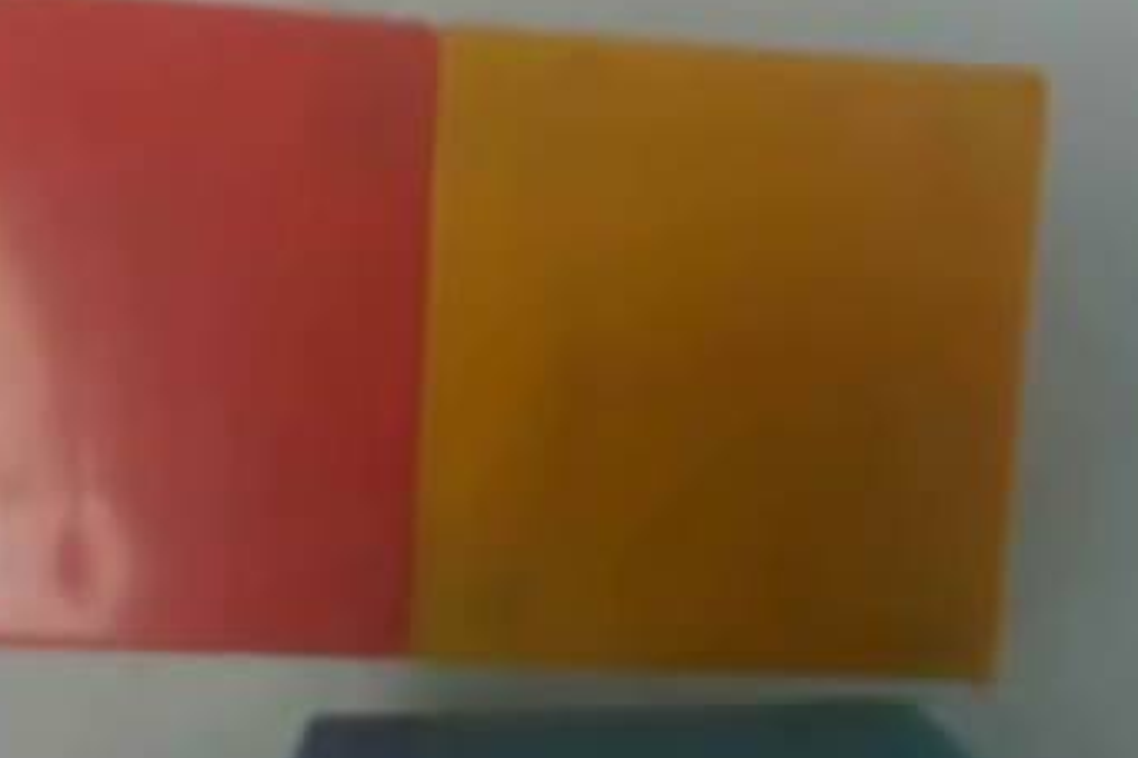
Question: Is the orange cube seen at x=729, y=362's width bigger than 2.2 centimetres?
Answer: yes

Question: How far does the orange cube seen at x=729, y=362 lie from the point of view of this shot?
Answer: Approximately 12.7 centimetres.

